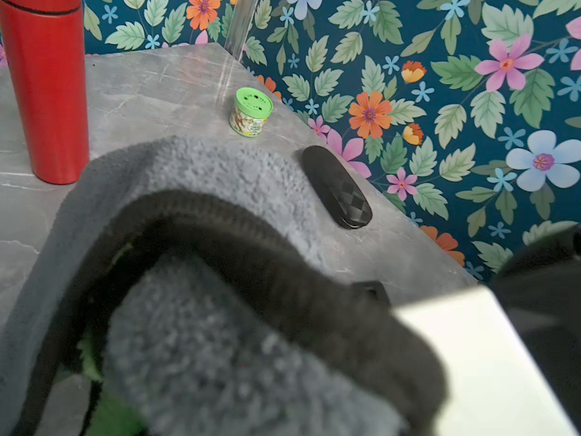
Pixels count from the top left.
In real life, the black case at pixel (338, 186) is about 15.7 centimetres long.
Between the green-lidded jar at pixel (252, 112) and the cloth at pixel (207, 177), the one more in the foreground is the cloth.
